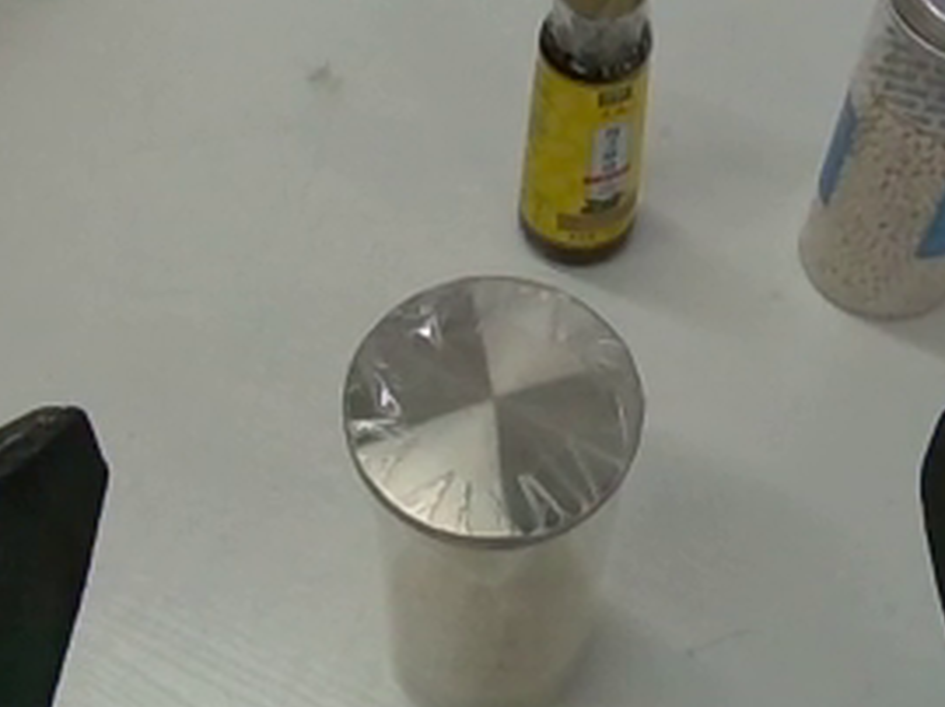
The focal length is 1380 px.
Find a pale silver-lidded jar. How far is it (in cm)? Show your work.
Location: (495, 404)
Opposite edges: (376, 500), (617, 500)
Size in the image = 617 - 376 = 241 px
True size ≈ 5.3 cm
Distance = focal length · true size / size in the image = 1380 · 5.3 / 241 = 30.3 cm
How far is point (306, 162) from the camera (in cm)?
54.1
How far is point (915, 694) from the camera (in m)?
0.43
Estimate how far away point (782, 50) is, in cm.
58.1
